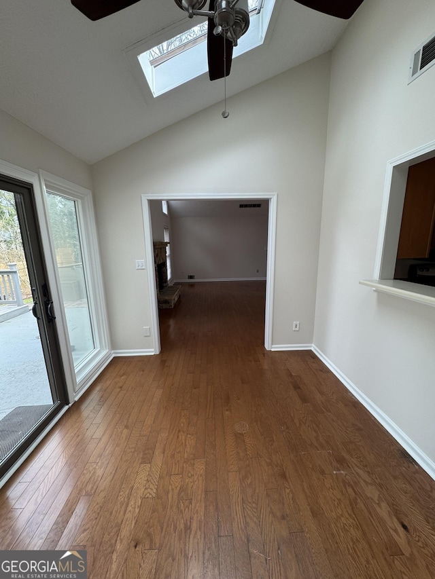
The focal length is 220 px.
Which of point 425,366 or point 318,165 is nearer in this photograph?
point 425,366

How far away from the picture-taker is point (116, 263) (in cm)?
288

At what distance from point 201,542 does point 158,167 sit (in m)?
3.20

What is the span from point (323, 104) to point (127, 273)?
10.2ft

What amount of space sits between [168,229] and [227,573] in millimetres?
7356

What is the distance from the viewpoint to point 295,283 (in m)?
3.02

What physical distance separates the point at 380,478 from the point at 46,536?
1.99 m

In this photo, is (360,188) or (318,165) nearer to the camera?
(360,188)

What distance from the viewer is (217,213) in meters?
7.84

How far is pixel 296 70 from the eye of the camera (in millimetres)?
2531

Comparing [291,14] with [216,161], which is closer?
[291,14]

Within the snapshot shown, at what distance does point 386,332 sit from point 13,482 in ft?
9.61

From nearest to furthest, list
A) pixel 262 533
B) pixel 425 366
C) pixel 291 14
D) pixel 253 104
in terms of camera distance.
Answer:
pixel 262 533
pixel 425 366
pixel 291 14
pixel 253 104

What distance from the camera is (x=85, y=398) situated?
7.59ft

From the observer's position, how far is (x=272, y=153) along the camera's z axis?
8.80ft

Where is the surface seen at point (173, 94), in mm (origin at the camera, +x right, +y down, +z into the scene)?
(-408, -1817, 2084)

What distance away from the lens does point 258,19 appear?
192 cm

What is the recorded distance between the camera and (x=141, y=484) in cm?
144

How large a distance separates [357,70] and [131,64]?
2034 mm

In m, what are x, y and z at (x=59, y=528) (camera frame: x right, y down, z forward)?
(-0.86, 1.31, 1.22)

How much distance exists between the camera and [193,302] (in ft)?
19.1

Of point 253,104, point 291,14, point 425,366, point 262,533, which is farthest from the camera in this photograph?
point 253,104

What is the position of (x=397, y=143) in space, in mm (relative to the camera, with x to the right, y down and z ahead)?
(1352, -1095, 1676)
